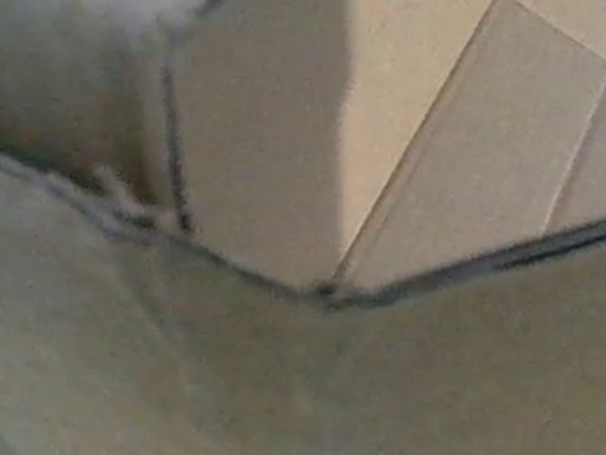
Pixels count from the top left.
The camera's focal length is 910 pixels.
**Let me check the distance from the surface at column 509, row 372 to the surface at column 556, row 349. Answer in cm. Return JSON.**
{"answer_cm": 0.3}

**Judge whether the surface at column 542, row 335 lies more than 3 centimetres away from the camera. Return JSON.**
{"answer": true}

**Find the distance between the surface at column 509, row 372 and the camera. Answer in cm. Return JSON.**
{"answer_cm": 5.5}

